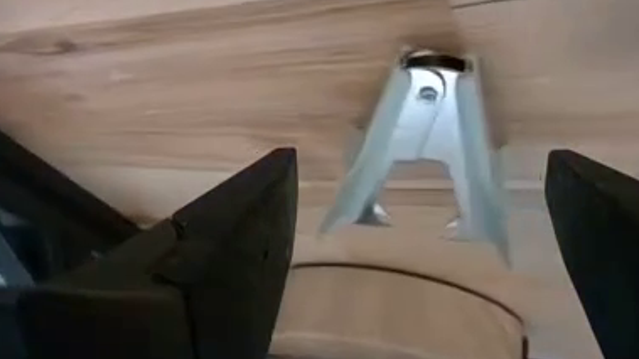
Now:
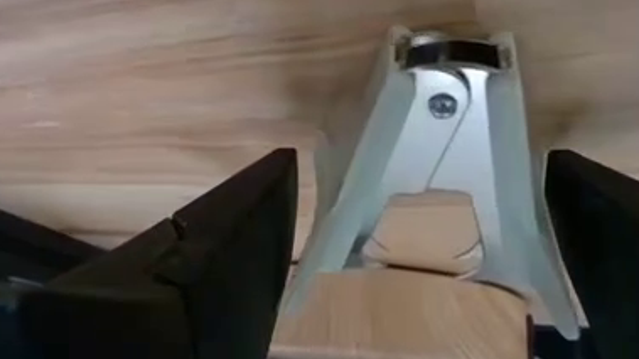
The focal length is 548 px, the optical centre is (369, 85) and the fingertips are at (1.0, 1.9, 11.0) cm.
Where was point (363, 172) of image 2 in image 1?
[374, 145]
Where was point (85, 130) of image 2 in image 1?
[182, 119]
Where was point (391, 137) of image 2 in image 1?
[393, 118]
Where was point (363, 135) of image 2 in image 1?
[373, 117]
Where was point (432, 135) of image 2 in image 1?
[421, 117]
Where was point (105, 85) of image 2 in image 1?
[207, 82]
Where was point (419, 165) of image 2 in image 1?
[412, 139]
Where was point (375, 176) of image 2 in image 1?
[382, 148]
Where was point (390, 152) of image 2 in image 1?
[392, 130]
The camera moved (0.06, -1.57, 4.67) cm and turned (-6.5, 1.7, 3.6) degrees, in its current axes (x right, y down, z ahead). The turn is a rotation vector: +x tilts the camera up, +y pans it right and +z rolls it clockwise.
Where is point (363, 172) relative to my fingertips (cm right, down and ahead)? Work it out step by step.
Same point in image 1: (374, 145)
Lens distortion: small
Without the rotation = (374, 145) rotated by (6.5, -1.7, -3.6) degrees = (360, 83)
Parallax in y = 83 - 172 = -89 px
Pixels from centre = 83 - 85 = -2 px
Depth = (focal length * move down - pixels from centre * move ahead) / parallax = (548 * (-1.57) - (-2) * 4.67) / (-89) = (-860.36 - (-9.34)) / (-89) = -851.02 / (-89) = 9.6 cm
Right of the camera = (x - centre x) * depth / focal length = (363 - 369) * 9.6 / 548 = -0.1 cm
Down from the camera = (y - centre y) * depth / focal length = (172 - 85) * 9.6 / 548 = 1.5 cm
From the fingertips = (right, down, depth) - fingertips = (-0.1, 1.5, 9.6) - (1.0, 1.9, 11.0) = (-1.1, -0.4, -1.4) cm
Between the fingers? yes
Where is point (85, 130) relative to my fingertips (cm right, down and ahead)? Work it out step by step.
Same point in image 1: (182, 119)
Lens distortion: small
Without the rotation = (182, 119) rotated by (6.5, -1.7, -3.6) degrees = (165, 69)
Parallax in x = 165 - 85 = 80 px
Pixels from centre = 165 - 369 = -204 px
Depth = (focal length * move right - pixels from centre * move ahead) / parallax = (548 * 0.06 - (-204) * 4.67) / 80 = (32.88 - (-952.68)) / 80 = 985.56 / 80 = 12.3 cm
Right of the camera = (x - centre x) * depth / focal length = (85 - 369) * 12.3 / 548 = -6.4 cm
Down from the camera = (y - centre y) * depth / focal length = (130 - 85) * 12.3 / 548 = 1.0 cm
From the fingertips = (right, down, depth) - fingertips = (-6.4, 1.0, 12.3) - (1.0, 1.9, 11.0) = (-7.4, -0.9, 1.3) cm
Between the fingers? no
